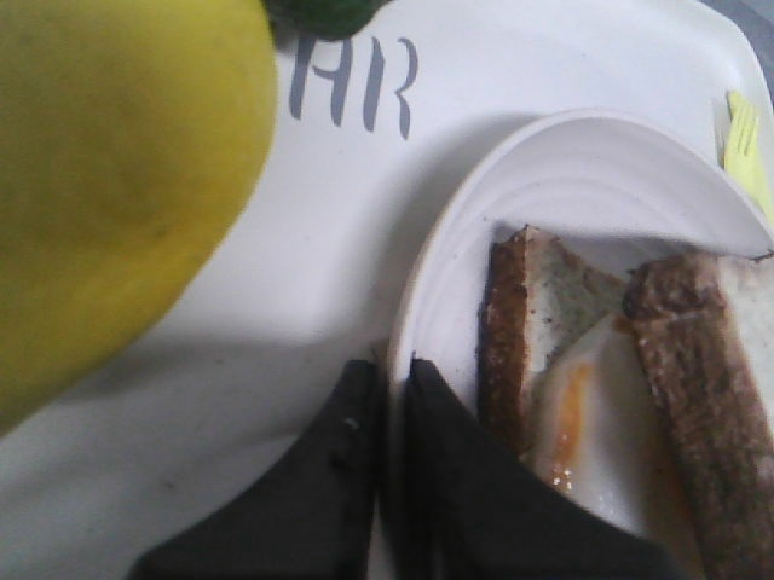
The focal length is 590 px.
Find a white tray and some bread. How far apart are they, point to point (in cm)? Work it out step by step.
White tray: pixel (162, 435), depth: about 10.9 cm
Bread: pixel (699, 308), depth: about 13.5 cm
Offset in the image plane: about 11.3 cm
Depth offset = 13.5 - 10.9 = 2.6 cm
Distance = sqrt(offset in the image plane^2 + depth offset^2) = sqrt(11.3^2 + 2.6^2) = 11.6 cm
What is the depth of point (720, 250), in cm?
20.8
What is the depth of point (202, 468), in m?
0.112
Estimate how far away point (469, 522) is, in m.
0.065
